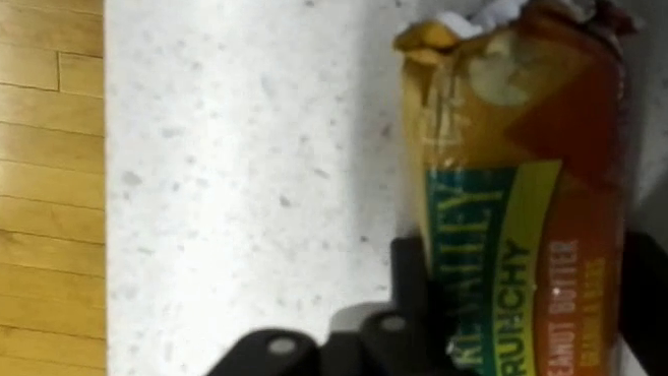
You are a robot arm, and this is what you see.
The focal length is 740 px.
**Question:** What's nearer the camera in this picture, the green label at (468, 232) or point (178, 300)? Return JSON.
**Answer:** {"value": "green label at (468, 232)"}

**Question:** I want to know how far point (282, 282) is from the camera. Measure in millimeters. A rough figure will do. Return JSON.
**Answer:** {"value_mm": 175}

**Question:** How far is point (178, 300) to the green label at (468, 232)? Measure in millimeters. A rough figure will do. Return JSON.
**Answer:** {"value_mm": 78}

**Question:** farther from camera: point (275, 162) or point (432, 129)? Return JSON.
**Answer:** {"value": "point (275, 162)"}

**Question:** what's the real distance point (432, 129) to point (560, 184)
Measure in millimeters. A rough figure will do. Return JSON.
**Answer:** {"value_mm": 26}

